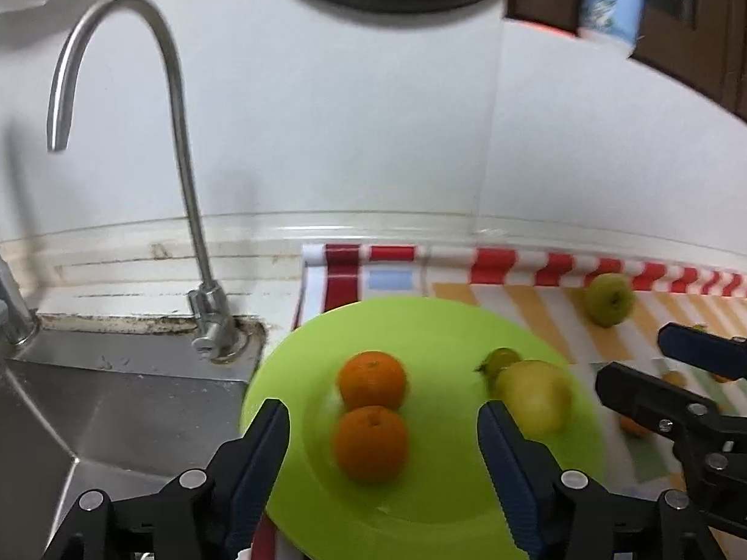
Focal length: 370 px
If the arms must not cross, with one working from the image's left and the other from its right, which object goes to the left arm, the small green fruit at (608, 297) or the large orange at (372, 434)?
the large orange
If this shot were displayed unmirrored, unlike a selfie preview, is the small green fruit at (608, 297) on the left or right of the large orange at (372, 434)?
right
